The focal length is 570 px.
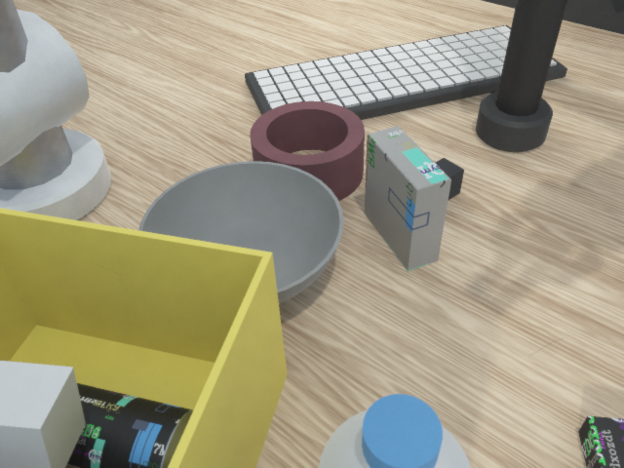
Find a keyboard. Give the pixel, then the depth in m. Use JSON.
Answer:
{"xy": [394, 75], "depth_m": 0.658}

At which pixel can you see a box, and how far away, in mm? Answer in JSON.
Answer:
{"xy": [406, 197], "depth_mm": 418}

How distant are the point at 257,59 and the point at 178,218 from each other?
342 mm

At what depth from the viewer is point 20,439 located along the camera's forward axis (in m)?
0.246

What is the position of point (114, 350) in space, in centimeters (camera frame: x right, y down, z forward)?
(-14.2, 8.4, 40.7)

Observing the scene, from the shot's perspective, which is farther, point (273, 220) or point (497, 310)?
point (273, 220)

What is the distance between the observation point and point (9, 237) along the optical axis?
35.6 centimetres

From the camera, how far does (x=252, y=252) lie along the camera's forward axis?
309 mm

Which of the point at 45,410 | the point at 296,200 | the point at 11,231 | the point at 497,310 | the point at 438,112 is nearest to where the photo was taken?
the point at 45,410

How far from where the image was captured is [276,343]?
0.347 m

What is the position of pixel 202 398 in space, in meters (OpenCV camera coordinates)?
(-0.047, 0.071, 0.245)

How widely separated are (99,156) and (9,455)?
1.094ft

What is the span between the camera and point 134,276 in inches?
13.79

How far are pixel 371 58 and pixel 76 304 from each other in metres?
0.460

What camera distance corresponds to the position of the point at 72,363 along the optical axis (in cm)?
40.1

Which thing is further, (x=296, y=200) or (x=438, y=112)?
(x=438, y=112)

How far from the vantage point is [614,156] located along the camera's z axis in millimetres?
557

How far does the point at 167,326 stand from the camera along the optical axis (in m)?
0.380

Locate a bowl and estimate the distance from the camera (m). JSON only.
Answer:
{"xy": [256, 216], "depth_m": 0.494}

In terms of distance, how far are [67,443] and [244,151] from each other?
367 mm
